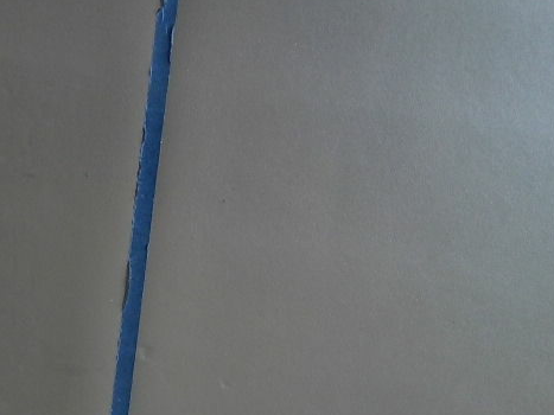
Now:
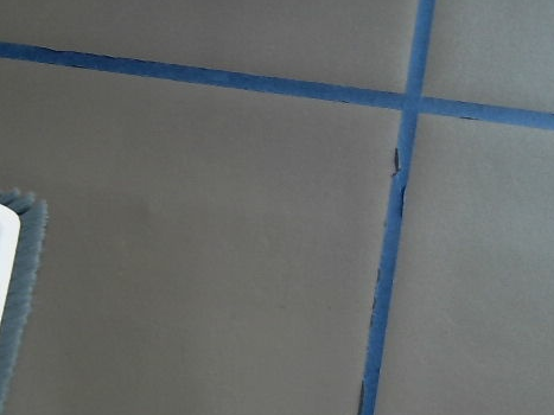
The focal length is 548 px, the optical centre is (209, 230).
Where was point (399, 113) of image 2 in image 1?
out of view
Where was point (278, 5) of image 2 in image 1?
out of view
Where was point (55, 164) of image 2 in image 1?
out of view
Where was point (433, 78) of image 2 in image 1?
out of view
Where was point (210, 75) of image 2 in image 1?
out of view
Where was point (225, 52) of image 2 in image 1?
out of view
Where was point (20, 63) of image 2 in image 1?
out of view
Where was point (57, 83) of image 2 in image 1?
out of view
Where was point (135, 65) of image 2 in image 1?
out of view
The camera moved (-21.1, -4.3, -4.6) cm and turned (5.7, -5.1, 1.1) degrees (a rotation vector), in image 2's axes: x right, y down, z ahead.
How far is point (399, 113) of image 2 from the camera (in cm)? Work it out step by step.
Match in image 1: out of view, so can't triangulate
Estimated depth ≈ 34.0 cm
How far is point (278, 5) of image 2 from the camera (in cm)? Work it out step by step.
Match in image 1: out of view, so can't triangulate
Estimated depth ≈ 34.0 cm
